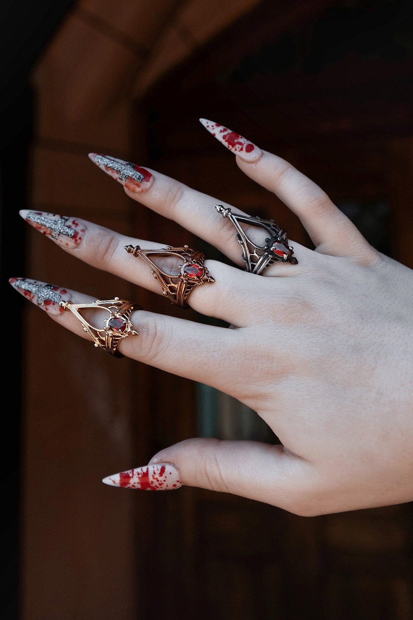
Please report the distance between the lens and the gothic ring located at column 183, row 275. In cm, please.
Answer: Around 18.0 cm.
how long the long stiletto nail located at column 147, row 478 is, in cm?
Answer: Around 2.9 cm.
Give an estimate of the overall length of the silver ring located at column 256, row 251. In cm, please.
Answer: Around 3.8 cm.
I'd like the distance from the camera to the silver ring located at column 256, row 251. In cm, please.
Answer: Around 18.6 cm.
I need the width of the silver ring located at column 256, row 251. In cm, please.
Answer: Around 1.8 cm.
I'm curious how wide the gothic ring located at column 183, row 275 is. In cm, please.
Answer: Around 2.0 cm.
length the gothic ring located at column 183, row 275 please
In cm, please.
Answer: Around 3.5 cm.
